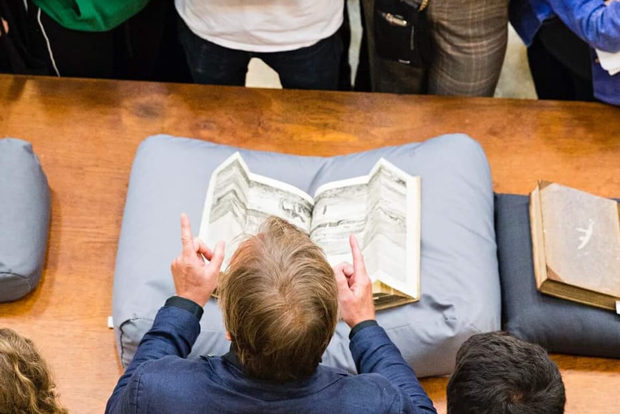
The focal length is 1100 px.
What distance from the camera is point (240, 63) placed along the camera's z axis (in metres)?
3.09

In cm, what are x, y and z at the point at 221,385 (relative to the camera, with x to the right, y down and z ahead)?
(-15, 30, 187)

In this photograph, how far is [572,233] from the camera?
2580 mm

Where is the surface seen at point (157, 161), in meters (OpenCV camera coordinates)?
(-0.38, -0.11, 2.71)

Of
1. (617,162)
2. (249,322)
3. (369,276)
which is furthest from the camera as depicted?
(617,162)

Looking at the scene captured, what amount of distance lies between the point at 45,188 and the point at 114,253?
243 mm

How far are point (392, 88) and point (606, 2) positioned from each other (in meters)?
0.73

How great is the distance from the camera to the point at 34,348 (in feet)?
6.63

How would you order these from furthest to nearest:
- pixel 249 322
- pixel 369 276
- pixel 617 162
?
pixel 617 162
pixel 369 276
pixel 249 322

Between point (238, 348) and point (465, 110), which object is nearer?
point (238, 348)

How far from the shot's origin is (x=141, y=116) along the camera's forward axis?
9.84ft

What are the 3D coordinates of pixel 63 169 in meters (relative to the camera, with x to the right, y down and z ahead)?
(-0.64, -0.10, 2.87)

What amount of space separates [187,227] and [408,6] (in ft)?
3.77

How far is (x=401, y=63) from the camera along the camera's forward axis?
316 cm

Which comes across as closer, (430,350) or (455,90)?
(430,350)

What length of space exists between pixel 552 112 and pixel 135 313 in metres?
1.32

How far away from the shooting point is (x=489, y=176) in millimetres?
2740

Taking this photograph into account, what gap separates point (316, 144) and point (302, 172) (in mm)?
189

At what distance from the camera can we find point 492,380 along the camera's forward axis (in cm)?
190

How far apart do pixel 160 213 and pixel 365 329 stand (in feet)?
2.29

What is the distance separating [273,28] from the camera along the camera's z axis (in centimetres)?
293

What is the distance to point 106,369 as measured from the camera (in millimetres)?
2517

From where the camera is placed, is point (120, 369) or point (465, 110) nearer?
point (120, 369)
